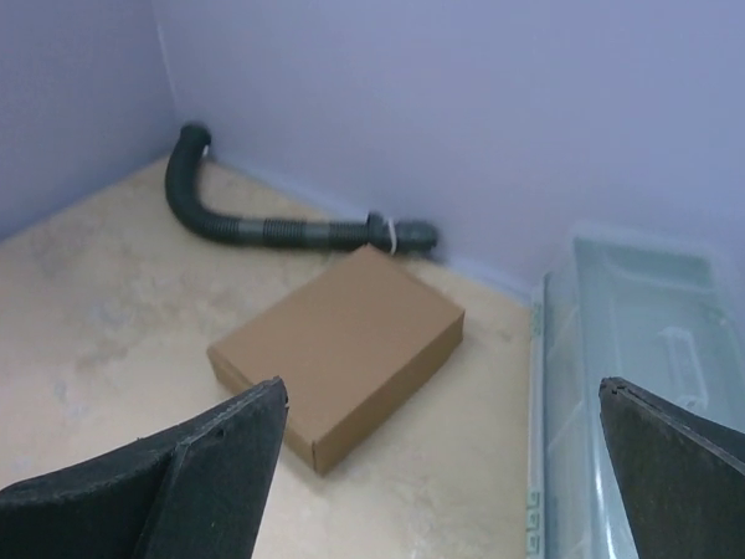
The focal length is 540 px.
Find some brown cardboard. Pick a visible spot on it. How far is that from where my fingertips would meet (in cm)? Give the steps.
Where the fingertips would meet: pixel (443, 370), depth ≈ 14.8 cm
Brown cardboard: pixel (358, 336), depth ≈ 65.6 cm
Ahead = object depth - fingertip depth = 65.6 - 14.8 = 50.8 cm
Right of the fingertips ≈ -11.1 cm
Down from the fingertips ≈ 4.8 cm
Total distance = √(ahead² + right² + down²) = √(50.8² + (-11.1)² + 4.8²) = 52.2 cm
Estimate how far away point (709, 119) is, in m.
0.584
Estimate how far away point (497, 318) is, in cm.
78.8
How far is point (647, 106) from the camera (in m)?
0.607
